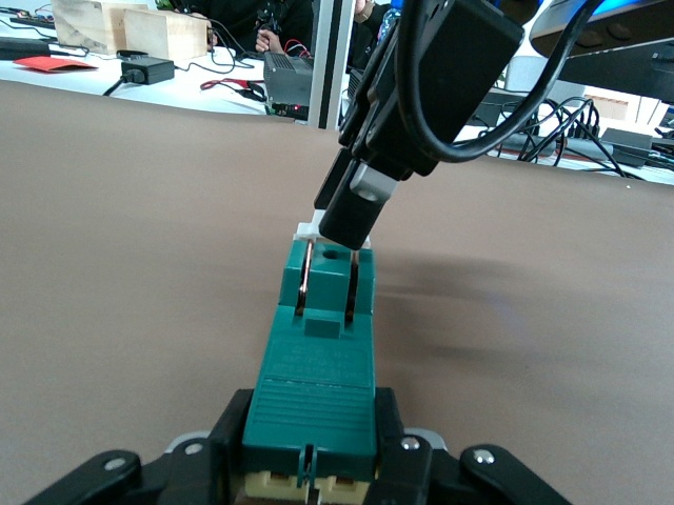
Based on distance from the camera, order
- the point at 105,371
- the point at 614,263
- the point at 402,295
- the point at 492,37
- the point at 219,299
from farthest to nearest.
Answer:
the point at 614,263 → the point at 402,295 → the point at 219,299 → the point at 105,371 → the point at 492,37

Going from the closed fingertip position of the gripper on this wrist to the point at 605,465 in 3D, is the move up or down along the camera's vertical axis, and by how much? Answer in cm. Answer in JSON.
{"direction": "down", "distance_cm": 2.4}

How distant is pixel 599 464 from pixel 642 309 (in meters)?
0.158

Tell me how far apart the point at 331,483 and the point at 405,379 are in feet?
0.250

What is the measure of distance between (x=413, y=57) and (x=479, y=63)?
0.105ft

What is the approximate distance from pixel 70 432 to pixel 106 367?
0.031 m

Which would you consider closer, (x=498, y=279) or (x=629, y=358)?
(x=629, y=358)

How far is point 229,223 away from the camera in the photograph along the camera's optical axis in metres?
0.297

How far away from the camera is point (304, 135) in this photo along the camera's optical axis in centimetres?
52.0

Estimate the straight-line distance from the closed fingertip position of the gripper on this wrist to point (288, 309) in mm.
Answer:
43

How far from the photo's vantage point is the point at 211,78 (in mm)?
774

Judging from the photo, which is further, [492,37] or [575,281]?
[575,281]

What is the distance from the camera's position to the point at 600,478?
0.162 m

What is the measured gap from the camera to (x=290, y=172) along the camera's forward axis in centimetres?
40.3

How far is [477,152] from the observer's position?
14.6cm

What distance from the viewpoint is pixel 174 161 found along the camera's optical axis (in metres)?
0.383

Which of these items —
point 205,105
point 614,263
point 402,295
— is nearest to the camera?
point 402,295

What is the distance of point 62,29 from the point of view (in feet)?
2.768

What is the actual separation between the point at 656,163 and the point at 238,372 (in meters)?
0.828

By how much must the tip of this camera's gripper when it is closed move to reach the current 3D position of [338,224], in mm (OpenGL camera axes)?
(10, 77, -19)

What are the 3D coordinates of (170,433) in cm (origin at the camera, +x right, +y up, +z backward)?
(-6.4, -6.6, -15.2)

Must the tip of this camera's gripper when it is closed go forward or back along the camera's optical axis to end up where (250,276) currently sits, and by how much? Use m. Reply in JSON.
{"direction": "forward", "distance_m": 0.081}

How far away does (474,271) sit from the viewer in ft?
0.948

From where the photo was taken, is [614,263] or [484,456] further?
[614,263]

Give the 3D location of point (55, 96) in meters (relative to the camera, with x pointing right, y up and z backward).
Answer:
(-0.360, 0.204, -0.511)

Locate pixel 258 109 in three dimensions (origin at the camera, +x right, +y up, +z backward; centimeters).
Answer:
(-12.3, 22.1, -61.1)

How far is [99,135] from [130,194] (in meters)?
0.154
